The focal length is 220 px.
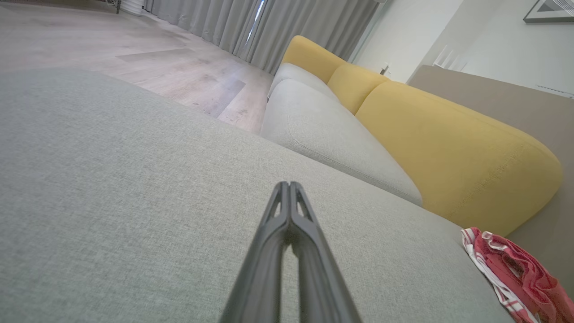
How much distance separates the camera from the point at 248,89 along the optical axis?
204.8 cm

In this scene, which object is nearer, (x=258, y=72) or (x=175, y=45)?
(x=175, y=45)

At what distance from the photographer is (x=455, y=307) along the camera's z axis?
25.6cm

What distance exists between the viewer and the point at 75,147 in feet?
0.64

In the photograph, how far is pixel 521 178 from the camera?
62.4 centimetres

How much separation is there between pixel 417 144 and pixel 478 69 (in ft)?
3.61

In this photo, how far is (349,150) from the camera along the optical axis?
688 millimetres

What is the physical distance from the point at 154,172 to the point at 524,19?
2141 mm

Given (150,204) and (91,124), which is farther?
(91,124)

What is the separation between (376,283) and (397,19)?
2942 mm

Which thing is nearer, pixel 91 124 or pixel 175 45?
pixel 91 124

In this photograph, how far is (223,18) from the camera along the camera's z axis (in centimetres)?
305.2

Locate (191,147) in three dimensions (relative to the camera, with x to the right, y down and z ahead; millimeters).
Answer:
(-119, -29, 273)

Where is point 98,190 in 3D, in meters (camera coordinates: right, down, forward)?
(-0.152, 0.016, 0.173)

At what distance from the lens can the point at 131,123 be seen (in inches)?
10.41

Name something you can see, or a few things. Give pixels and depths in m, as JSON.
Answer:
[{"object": "garment", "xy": [516, 278], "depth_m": 0.333}]

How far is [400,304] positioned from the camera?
0.22m

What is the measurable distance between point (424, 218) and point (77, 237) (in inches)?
21.51
